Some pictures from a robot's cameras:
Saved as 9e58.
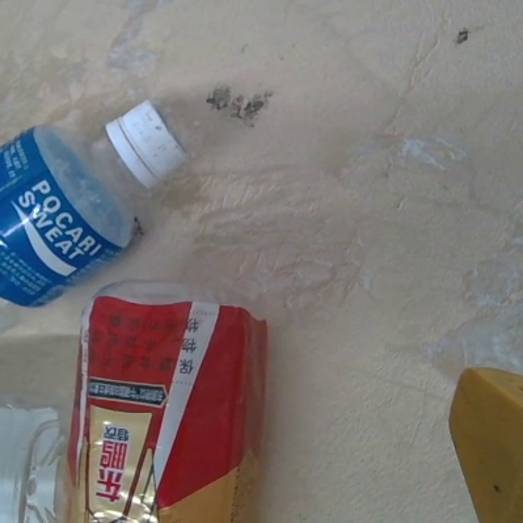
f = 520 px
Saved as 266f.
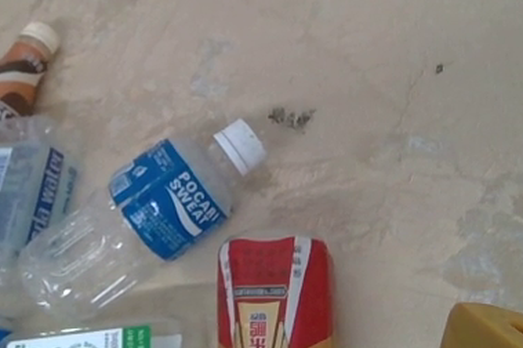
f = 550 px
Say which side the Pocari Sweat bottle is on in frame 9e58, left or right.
left
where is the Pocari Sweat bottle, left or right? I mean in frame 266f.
left
